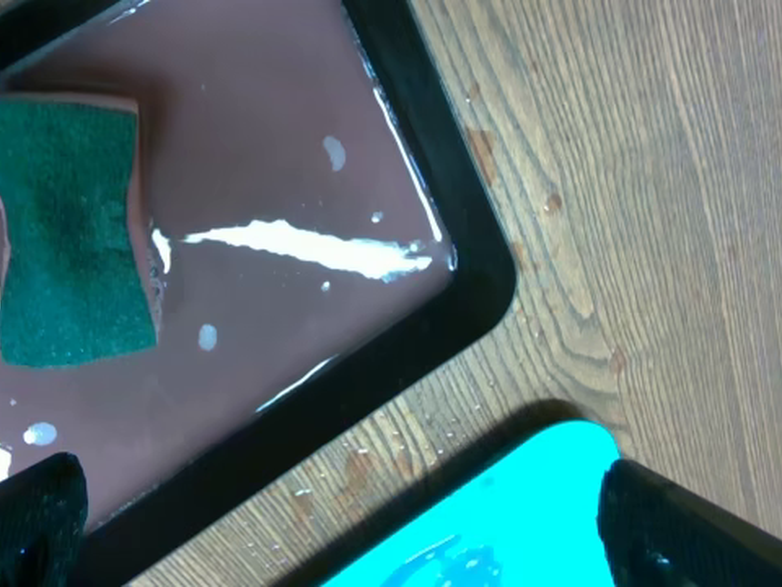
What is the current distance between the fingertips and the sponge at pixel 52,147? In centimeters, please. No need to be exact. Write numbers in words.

fourteen centimetres

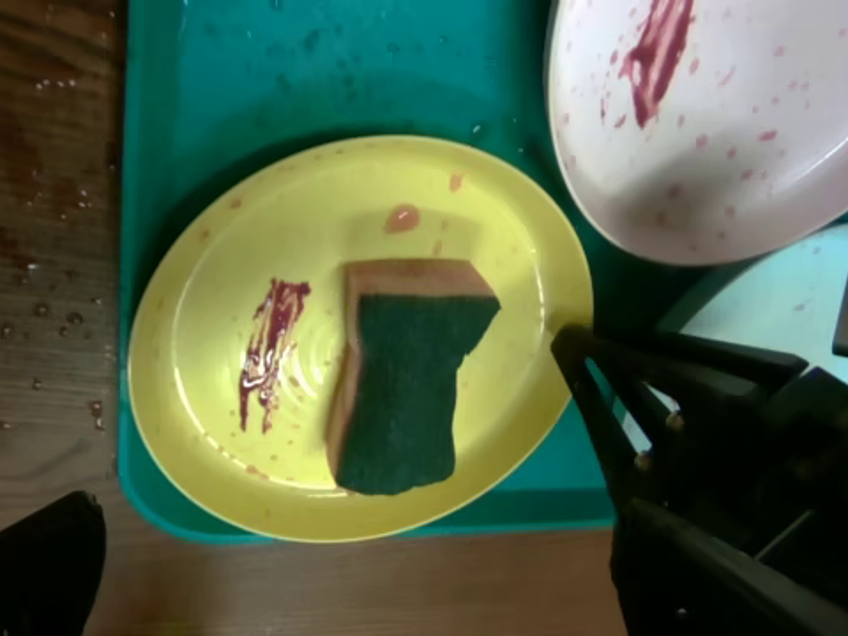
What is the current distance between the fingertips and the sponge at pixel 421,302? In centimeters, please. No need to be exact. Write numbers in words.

twelve centimetres

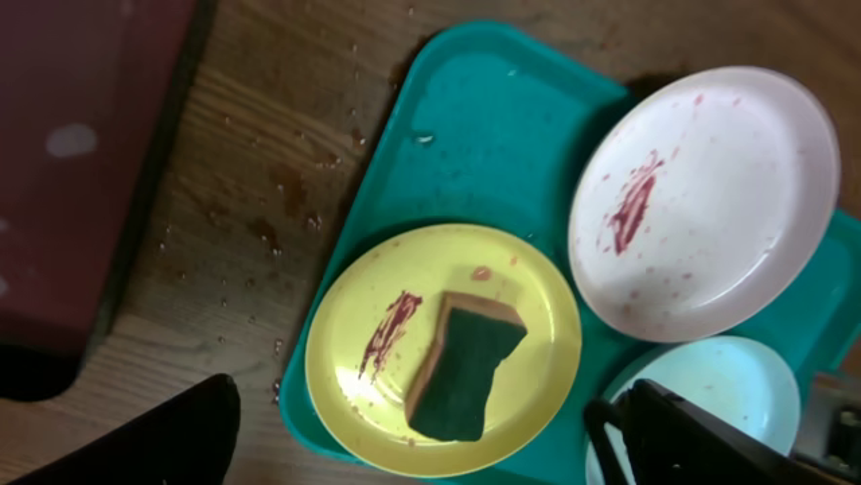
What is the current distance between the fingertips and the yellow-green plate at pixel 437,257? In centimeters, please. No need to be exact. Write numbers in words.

nineteen centimetres

